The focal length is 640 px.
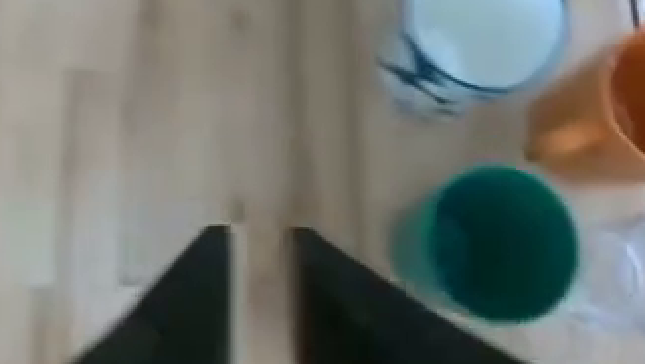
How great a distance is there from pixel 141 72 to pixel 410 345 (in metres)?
0.41

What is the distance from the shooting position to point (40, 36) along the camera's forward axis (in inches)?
17.15

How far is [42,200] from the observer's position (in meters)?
0.42

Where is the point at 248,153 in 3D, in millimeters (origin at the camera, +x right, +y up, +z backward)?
(-53, 20, -455)

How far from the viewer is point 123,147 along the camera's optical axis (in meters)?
0.44

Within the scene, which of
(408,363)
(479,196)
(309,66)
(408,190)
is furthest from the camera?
(309,66)

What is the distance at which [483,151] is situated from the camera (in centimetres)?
43.9

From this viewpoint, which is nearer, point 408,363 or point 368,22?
point 408,363

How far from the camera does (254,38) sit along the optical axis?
0.47 m

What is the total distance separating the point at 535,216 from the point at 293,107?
183 mm

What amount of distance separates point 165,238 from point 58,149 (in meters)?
0.10

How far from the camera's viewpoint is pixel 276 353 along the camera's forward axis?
444 millimetres

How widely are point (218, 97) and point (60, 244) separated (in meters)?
0.15

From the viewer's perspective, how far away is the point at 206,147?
0.45m

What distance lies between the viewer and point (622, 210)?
45.1cm

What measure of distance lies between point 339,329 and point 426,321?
1.2 centimetres

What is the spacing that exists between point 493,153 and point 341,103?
0.11 metres

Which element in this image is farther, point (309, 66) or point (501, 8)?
point (309, 66)

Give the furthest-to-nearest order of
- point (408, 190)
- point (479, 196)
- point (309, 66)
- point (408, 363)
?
point (309, 66)
point (408, 190)
point (479, 196)
point (408, 363)

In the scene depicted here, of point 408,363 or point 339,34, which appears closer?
point 408,363

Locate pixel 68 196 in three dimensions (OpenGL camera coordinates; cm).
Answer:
(-17.6, -1.1, -42.8)

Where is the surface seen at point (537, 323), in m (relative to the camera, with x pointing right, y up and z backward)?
(0.130, -0.087, -0.430)

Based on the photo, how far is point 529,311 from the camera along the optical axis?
337 millimetres
